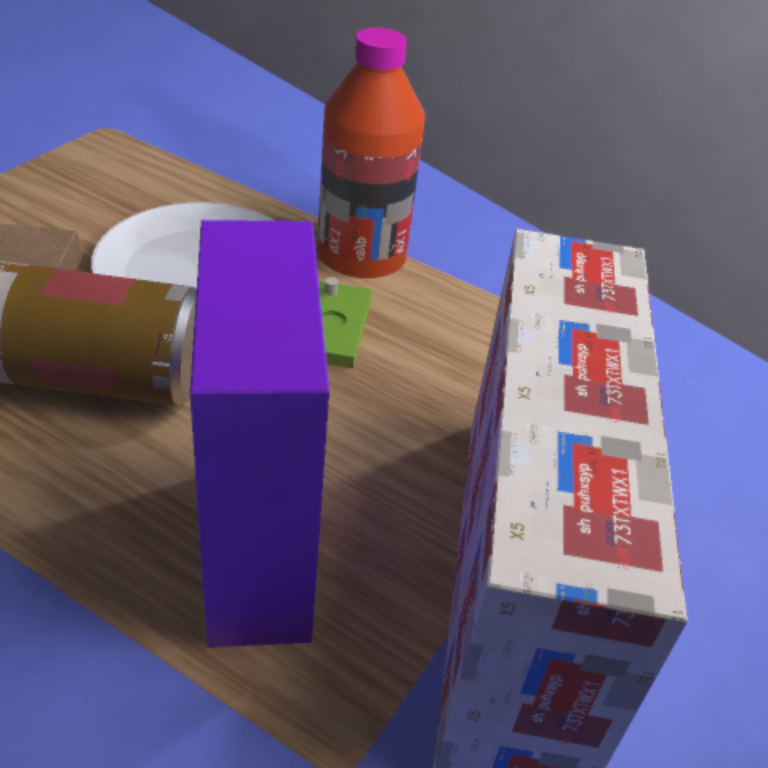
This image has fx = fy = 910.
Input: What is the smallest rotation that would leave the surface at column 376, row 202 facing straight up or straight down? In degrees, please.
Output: 90
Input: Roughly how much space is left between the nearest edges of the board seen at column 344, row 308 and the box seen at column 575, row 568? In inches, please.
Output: 3.2
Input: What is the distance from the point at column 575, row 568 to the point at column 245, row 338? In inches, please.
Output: 5.4
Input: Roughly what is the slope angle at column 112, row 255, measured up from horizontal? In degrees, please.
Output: 28
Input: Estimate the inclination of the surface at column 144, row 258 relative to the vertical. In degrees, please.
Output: 90
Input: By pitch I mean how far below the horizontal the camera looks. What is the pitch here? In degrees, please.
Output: 42
